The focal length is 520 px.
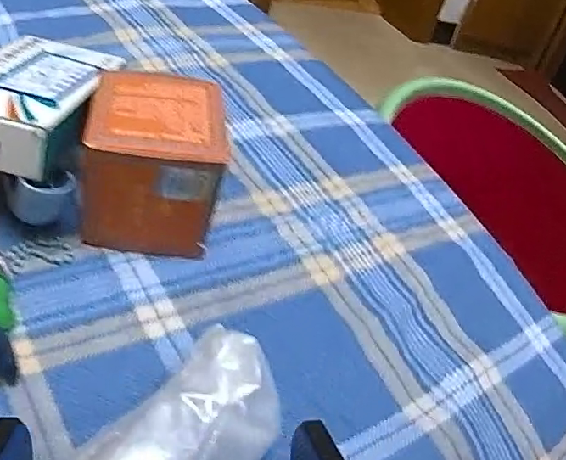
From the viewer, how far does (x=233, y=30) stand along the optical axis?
1.079ft

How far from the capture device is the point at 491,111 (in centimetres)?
43.9

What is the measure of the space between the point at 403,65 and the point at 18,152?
2019 mm

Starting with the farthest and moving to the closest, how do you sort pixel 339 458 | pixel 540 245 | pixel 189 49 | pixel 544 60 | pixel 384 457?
pixel 544 60
pixel 540 245
pixel 189 49
pixel 384 457
pixel 339 458

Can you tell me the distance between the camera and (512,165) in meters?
0.461

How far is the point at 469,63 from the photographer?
2.358 metres

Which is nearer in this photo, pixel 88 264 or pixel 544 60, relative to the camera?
pixel 88 264

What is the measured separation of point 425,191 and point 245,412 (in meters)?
0.174

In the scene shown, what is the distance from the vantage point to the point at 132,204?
6.29 inches

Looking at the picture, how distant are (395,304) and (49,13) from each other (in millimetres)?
267

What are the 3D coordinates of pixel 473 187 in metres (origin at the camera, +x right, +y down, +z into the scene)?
(0.190, -0.044, 0.492)

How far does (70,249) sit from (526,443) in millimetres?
184

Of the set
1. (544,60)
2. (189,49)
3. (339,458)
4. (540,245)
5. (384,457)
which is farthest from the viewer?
(544,60)

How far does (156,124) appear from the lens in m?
0.159

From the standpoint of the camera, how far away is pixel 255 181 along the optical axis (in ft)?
0.734

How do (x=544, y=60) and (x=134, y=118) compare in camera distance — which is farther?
(x=544, y=60)

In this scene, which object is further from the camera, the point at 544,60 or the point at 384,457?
the point at 544,60

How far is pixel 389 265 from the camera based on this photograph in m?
0.214

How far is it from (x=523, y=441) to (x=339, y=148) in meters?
0.161

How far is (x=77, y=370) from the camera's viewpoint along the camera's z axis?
0.456 ft

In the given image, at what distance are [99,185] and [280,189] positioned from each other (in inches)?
3.55

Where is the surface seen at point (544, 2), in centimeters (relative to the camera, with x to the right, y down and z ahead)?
(149.0, -125.4, 242.4)

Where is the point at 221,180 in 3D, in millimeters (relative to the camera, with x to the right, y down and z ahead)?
(-19, -15, 161)
